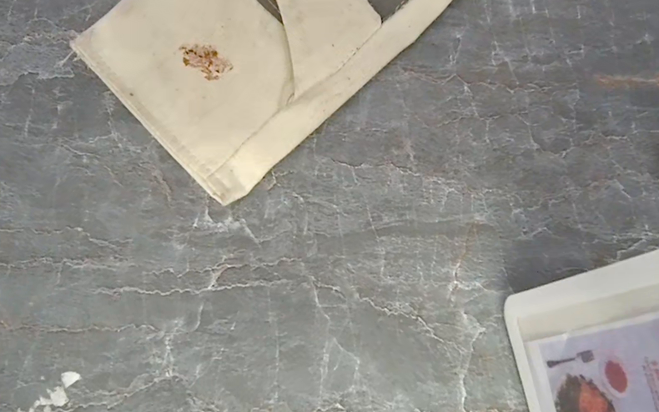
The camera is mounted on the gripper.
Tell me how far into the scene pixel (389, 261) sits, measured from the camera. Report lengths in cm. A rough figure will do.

29 centimetres

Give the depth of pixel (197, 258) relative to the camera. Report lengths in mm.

299 millimetres

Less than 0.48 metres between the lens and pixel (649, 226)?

yes

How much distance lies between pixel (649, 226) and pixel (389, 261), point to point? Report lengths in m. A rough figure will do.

0.14 metres

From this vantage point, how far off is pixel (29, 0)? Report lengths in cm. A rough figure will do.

34 centimetres

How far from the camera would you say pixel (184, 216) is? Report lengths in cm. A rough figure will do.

30 centimetres

